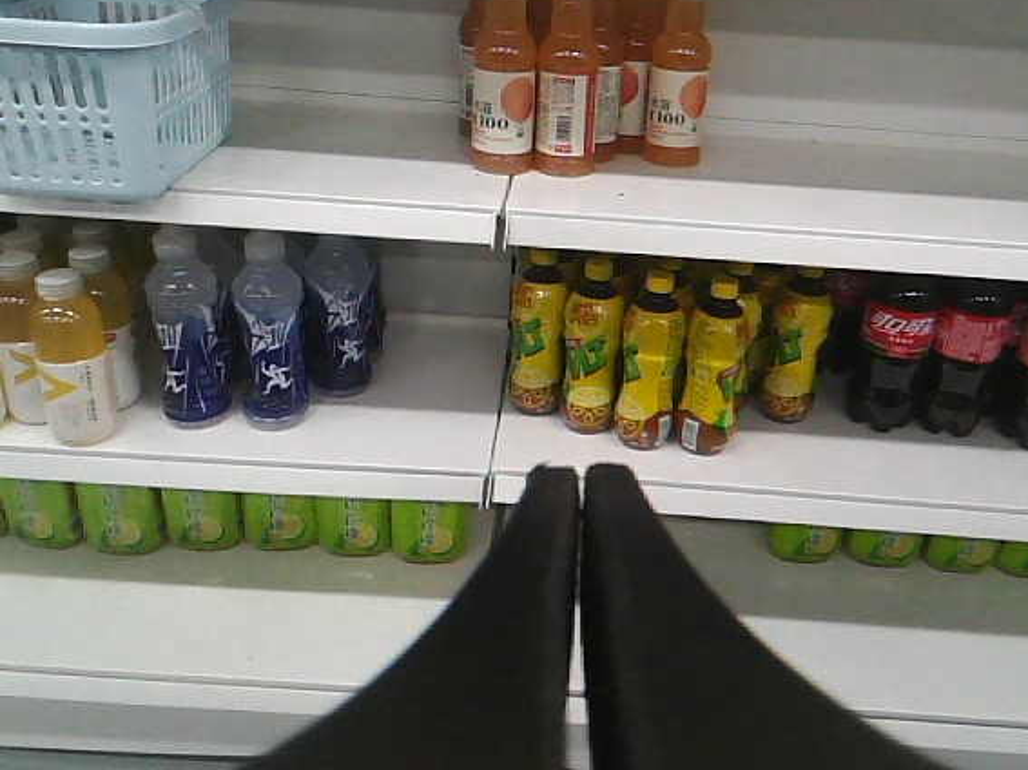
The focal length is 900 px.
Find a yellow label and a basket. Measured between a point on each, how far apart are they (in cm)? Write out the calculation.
Yellow label: pixel (715, 354), depth ≈ 95.6 cm
Basket: pixel (115, 62), depth ≈ 71.1 cm
Gap across the image ≈ 56.6 cm
Depth gap = 95.6 - 71.1 = 24.5 cm
Distance = √(gap across the image² + depth gap²) = √(56.6² + 24.5²) = 61.7 cm
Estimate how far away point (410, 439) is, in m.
1.010
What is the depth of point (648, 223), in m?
0.831
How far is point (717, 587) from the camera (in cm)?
118.2
